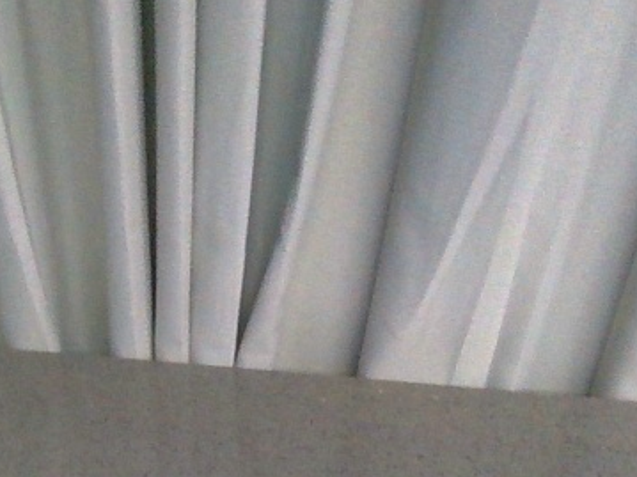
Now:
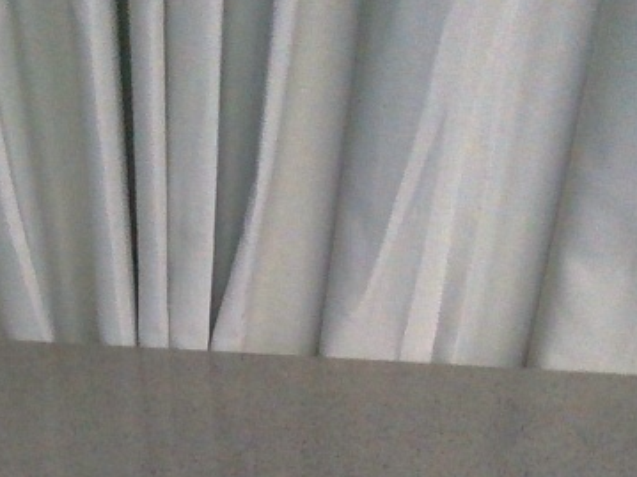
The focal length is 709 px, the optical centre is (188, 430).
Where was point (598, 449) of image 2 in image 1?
out of view
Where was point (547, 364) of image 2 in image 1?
[620, 392]
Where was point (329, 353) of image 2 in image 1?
[370, 373]
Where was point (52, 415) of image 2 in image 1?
[58, 447]
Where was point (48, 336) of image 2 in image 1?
[53, 345]
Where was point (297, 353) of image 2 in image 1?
[334, 372]
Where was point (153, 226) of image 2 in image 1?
[175, 229]
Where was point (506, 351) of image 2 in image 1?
[573, 375]
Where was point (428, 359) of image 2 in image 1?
[483, 382]
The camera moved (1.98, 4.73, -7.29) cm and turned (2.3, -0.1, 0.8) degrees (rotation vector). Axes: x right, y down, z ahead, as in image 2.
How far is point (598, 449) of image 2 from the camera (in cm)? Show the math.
In image 1: out of view, so can't triangulate
Estimated depth: about 51.3 cm
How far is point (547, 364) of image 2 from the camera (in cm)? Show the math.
In image 1: (620, 392)
Lens distortion: small
With the camera's turn undone = (620, 392) rotated by (-2.3, 0.1, -0.8) degrees = (621, 414)
Parallax in x = 621 - 547 = 74 px
Pixels from centre = 621 - 188 = 433 px
Depth = (focal length * move right - pixels from centre * move ahead) / parallax = (709 * 1.98 - 433 * (-7.29)) / 74 = (1403.82 - (-3156.57)) / 74 = 4560.39 / 74 = 61.6 cm
